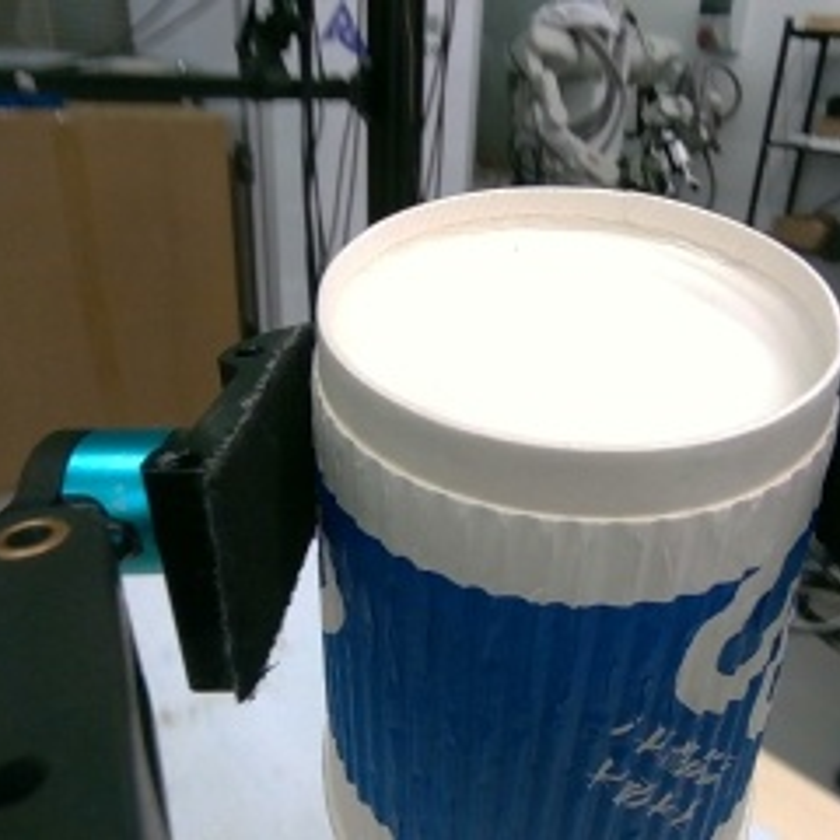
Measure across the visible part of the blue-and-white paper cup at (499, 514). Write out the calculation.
Actual size ≈ 5.2 cm
Opposite edges: (323, 514), (810, 514)
Apparent size = 810 - 323 = 487 px
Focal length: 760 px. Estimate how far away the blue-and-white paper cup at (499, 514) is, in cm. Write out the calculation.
Distance from the camera = focal length × actual size / apparent size = 760 × 5.2 / 487 = 8.1 cm
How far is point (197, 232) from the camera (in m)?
1.943
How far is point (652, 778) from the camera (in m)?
0.084
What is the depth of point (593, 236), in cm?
10.7
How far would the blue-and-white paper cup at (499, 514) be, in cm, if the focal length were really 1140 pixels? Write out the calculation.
Distance from the camera = focal length × actual size / apparent size = 1140 × 5.2 / 487 = 12.2 cm
